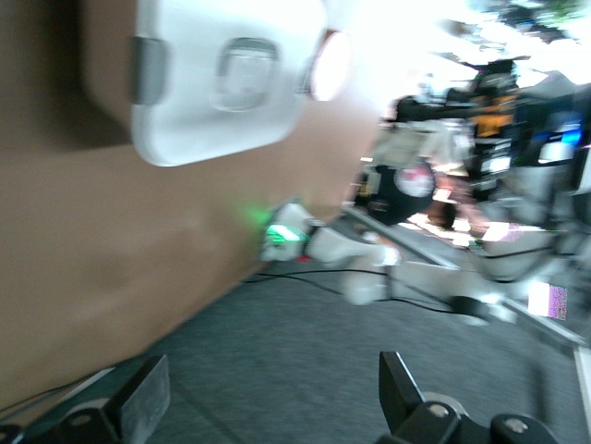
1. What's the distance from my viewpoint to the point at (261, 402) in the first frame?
Approx. 92.8 cm
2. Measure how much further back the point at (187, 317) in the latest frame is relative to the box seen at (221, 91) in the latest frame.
Approx. 57.0 cm
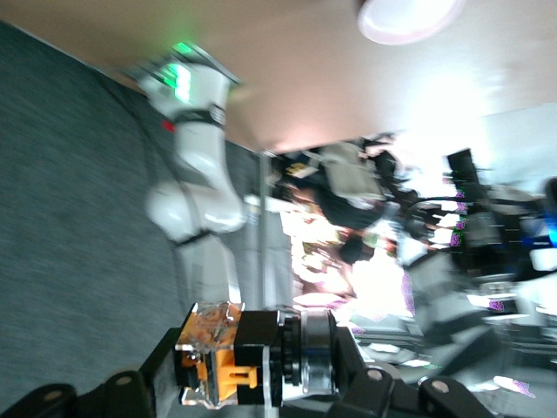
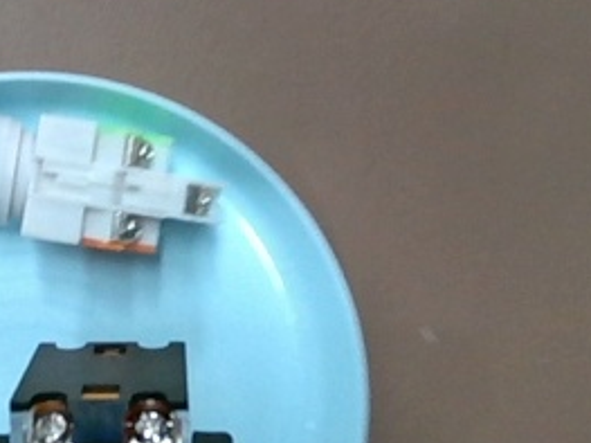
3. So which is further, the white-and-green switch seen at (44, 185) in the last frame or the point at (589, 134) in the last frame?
The point at (589, 134) in the last frame
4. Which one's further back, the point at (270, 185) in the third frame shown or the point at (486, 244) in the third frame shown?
The point at (486, 244) in the third frame shown
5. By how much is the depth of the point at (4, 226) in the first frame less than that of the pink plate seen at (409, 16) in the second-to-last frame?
20.1 cm
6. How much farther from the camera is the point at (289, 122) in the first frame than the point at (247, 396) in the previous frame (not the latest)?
50.8 cm
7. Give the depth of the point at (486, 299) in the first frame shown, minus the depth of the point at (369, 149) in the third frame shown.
43.7 cm
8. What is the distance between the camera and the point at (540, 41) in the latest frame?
Approx. 28.1 cm
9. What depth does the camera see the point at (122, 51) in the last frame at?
Approx. 24.0 cm
